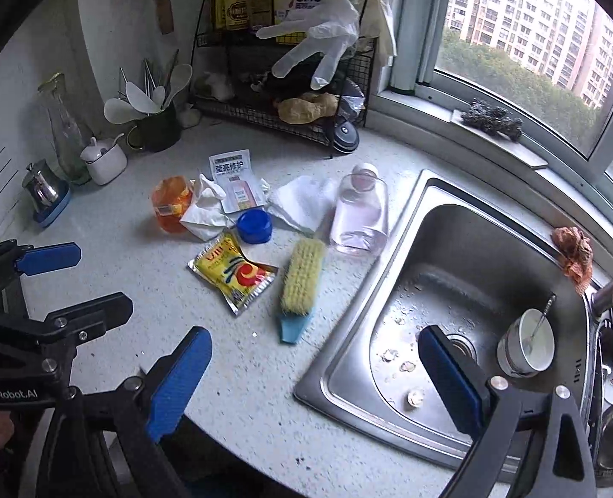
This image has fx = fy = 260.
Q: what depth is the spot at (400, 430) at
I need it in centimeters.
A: 19.1 centimeters
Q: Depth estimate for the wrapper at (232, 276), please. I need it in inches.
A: 11.1 inches
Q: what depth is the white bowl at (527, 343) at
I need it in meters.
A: 0.341 meters
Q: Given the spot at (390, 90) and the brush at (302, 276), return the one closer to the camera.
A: the brush at (302, 276)
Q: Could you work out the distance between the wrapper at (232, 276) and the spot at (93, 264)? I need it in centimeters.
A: 24.3 centimeters
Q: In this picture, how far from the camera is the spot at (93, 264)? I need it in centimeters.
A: 29.7 centimeters
